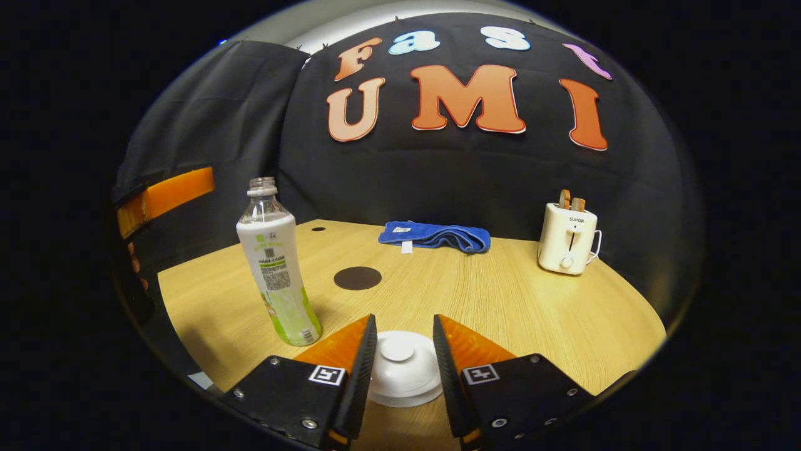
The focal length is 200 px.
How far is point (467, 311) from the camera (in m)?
0.27
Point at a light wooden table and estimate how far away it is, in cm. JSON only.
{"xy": [513, 300], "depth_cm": 28.3}
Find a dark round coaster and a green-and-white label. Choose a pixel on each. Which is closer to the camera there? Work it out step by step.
Dark round coaster: pixel (357, 277), depth ~ 38.6 cm
Green-and-white label: pixel (275, 269), depth ~ 15.5 cm
Depths: 15.5 < 38.6
Answer: green-and-white label
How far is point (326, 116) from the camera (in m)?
0.69
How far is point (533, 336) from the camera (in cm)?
18.9
